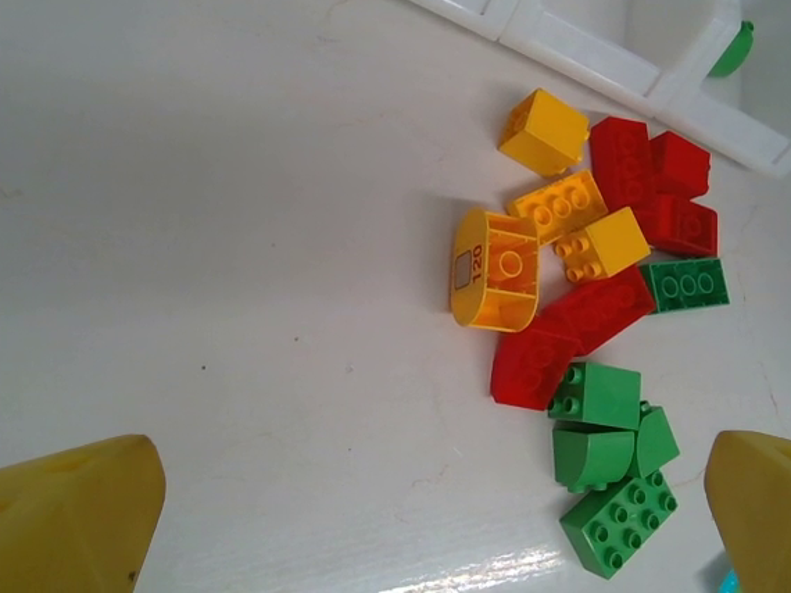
If grasping right here misses the red lego at 680,161, should the retry be further to the left or right in the camera view?

right

To tow the small green plastic brick at 612,522 closer to the centre of the photo, which side of it should the rope be tied to, right or left?

left

Which way must the camera pan, right or left, for the red lego at 680,161 to arrive at the middle of the frame?

right

